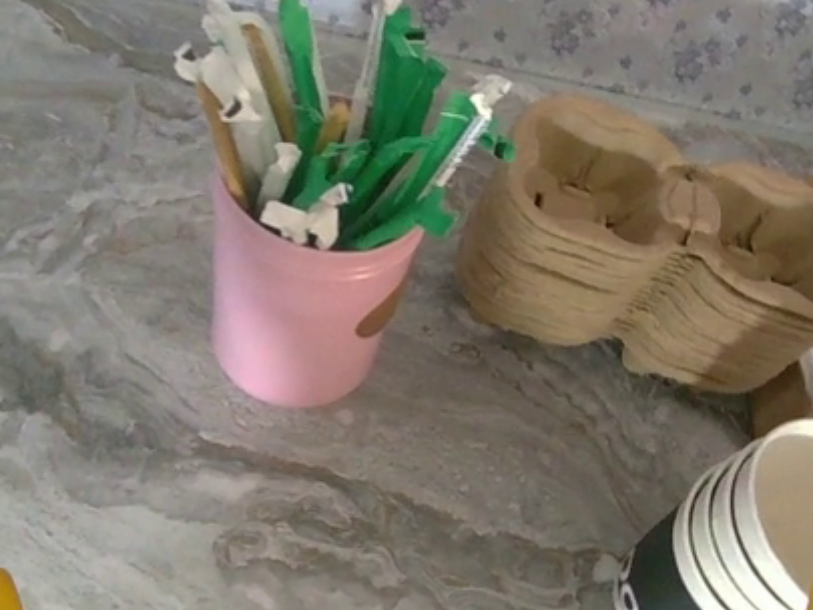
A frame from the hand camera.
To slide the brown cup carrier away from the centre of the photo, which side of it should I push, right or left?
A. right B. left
B.
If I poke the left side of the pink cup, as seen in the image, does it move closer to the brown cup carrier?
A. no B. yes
B.
